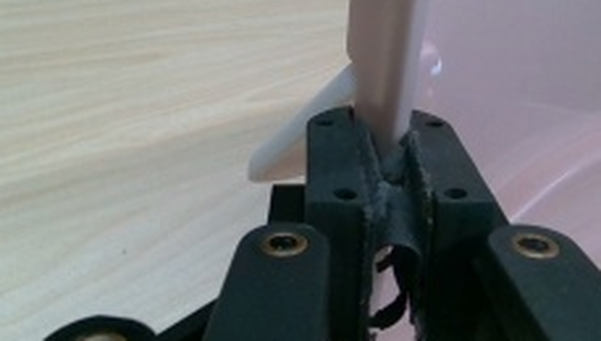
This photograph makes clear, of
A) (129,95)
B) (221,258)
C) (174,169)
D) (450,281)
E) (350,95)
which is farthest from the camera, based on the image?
(129,95)

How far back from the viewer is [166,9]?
0.412 metres

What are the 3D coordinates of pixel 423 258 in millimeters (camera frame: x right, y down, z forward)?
(18, 13, 83)

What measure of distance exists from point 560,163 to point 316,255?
0.164 meters

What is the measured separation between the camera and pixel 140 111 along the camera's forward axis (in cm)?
34.9

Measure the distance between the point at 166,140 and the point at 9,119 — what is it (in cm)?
8.7

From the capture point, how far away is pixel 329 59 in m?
0.417

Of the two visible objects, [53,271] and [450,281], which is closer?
[450,281]

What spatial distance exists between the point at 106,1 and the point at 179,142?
0.140 m

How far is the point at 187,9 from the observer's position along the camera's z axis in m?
0.417

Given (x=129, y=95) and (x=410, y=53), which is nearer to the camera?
(x=410, y=53)

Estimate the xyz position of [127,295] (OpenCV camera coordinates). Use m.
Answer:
(-0.082, 0.059, 0.279)

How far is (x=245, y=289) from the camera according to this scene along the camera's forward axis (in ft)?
0.216

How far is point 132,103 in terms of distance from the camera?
351 mm

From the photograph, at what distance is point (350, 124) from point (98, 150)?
245 mm

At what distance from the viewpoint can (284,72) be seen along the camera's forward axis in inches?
15.69

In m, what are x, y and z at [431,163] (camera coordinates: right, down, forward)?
(0.021, -0.001, 0.091)

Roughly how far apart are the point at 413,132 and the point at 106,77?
29.5cm

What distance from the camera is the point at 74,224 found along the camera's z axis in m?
0.295

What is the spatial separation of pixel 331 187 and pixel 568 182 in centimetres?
15.5

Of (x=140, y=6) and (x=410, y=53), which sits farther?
(x=140, y=6)

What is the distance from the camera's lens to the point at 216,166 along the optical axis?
336 mm

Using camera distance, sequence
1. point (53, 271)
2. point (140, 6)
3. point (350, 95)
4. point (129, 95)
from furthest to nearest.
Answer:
point (140, 6)
point (129, 95)
point (53, 271)
point (350, 95)
